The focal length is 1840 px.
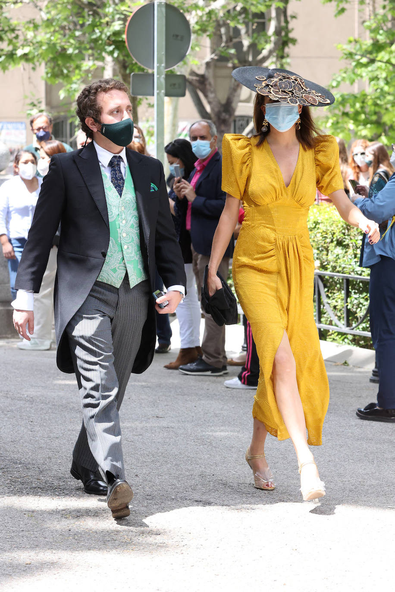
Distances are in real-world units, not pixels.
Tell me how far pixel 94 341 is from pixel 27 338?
67 cm

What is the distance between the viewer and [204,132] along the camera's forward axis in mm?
15773

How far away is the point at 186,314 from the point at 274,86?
7.50 m

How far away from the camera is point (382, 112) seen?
37.9 metres

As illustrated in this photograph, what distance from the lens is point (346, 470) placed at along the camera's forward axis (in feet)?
33.3

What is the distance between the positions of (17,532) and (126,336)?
117cm

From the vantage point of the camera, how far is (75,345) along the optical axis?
27.1 ft

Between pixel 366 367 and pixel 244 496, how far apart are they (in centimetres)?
807

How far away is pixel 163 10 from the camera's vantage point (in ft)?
57.5

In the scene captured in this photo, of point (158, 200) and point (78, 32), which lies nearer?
point (158, 200)

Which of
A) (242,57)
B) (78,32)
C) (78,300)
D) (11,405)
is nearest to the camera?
(78,300)

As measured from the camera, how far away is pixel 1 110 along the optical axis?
64.0 m

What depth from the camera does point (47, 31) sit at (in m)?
37.4

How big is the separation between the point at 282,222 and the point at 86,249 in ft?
4.19

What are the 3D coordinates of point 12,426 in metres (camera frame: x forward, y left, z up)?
(11.80, 1.18, -0.84)

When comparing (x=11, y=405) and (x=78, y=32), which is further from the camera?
(x=78, y=32)

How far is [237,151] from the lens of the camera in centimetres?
915

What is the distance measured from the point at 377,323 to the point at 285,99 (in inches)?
160

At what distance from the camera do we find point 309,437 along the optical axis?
9195mm

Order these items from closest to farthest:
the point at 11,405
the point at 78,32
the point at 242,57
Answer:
the point at 11,405
the point at 78,32
the point at 242,57

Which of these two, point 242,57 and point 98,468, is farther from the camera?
point 242,57

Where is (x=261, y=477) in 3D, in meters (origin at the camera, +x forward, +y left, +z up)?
(9.26, -0.32, -0.91)

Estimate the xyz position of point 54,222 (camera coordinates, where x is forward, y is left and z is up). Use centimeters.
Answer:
(828, 64, 33)
